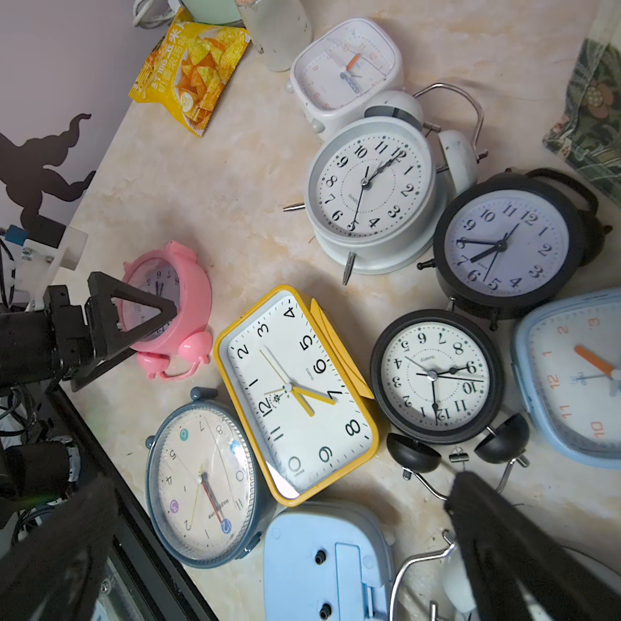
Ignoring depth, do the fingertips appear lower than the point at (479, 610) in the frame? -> no
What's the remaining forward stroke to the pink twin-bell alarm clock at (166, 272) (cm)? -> 28.3 cm
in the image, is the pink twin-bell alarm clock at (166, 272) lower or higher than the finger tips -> higher
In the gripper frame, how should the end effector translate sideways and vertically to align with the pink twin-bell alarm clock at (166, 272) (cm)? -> 12.9 cm left; 5.6 cm down
